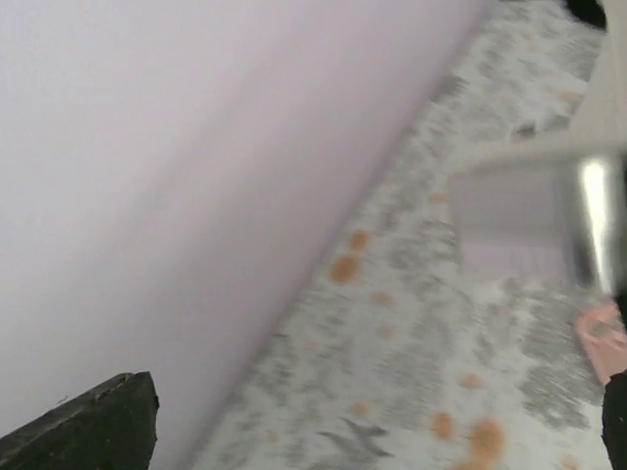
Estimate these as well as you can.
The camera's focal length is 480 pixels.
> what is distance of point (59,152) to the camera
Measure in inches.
14
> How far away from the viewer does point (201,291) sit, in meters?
0.48
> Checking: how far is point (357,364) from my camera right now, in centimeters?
48
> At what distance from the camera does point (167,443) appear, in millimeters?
495
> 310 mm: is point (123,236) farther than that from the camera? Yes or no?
yes
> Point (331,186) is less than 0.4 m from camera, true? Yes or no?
no
